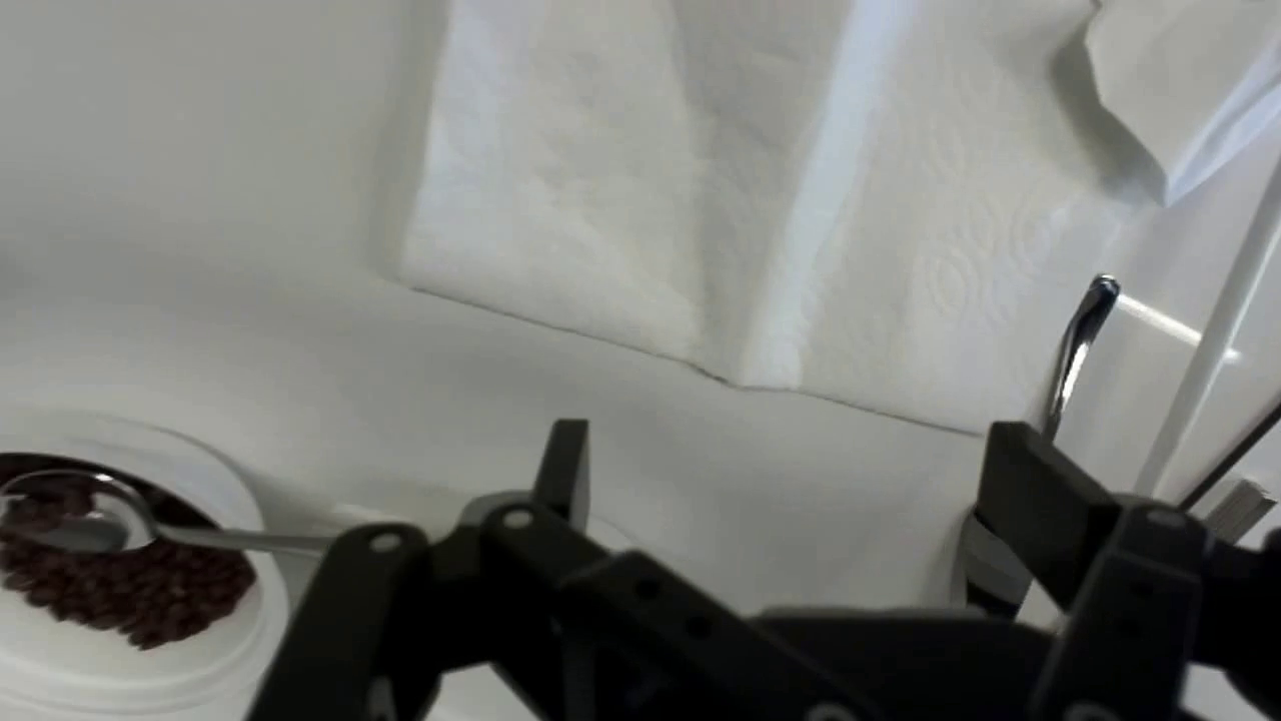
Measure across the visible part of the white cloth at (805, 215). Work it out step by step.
Real size: about 28.8 cm
Edge pixels: (415, 215), (1132, 215)
Size in pixels = 1132 - 415 = 717 px
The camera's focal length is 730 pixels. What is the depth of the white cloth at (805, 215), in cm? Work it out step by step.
Distance = focal length * real size / size in pixels = 730 * 28.8 / 717 = 29.3 cm
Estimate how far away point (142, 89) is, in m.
0.25
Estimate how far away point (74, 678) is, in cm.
33.3
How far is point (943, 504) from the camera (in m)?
0.38
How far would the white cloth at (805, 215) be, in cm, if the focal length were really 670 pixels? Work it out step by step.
Distance = focal length * real size / size in pixels = 670 * 28.8 / 717 = 26.9 cm
